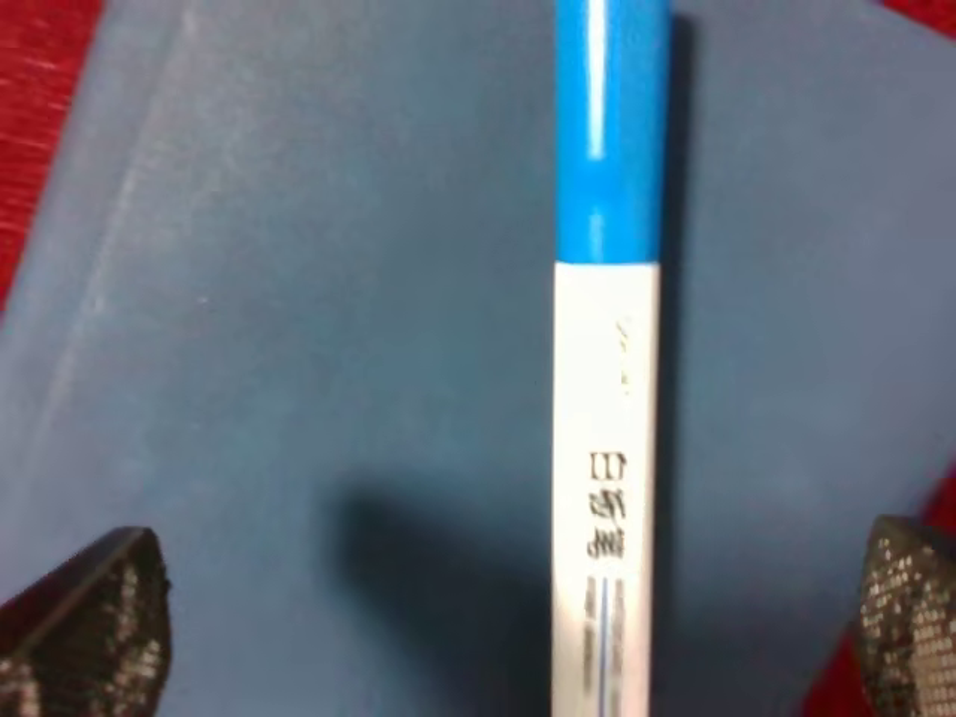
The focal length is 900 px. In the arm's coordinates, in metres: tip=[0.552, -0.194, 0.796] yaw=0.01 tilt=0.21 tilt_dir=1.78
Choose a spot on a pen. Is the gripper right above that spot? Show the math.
Pen: at (613, 41)
Where the gripper would land: (510, 502)
Error right in the picture ≈ 0.014 m
Error up in the picture ≈ 0.072 m
Picture right, in the arm's axes = (cos(yaw), sin(yaw)) = (cos(0.01), sin(0.01)) = (1.000, 0.010)
Picture up, in the arm's axes = (-sin(yaw), cos(yaw)) = (-0.010, 1.000)
Move = error right × picture right + error up × picture up = 0.014 × (1.000, 0.010) + 0.072 × (-0.010, 1.000) = (0.013, 0.072) m
Target = tip + move = (0.552, -0.194) + (0.013, 0.072) = (0.565, -0.122) m
Distance to move = √(0.013² + 0.072²) = 0.073 m
Lined up (within 0.02 m)? 0.073 ≥ 0.02, so no
